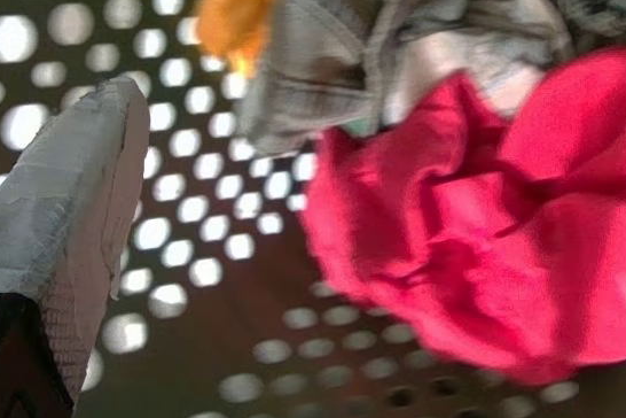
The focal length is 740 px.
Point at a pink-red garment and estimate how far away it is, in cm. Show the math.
Pixel: (493, 224)
Opposite edges: (491, 110), (533, 383)
Size in the image = √((533 − 491)² + (383 − 110)²) = 276 px
Physical size ≈ 13.5 cm
Distance from the camera = focal length × physical size ÷ size in the image = 740 × 13.5 ÷ 276 = 36.2 cm
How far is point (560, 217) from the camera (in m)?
0.330
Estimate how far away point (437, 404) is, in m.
0.362
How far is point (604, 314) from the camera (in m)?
0.334
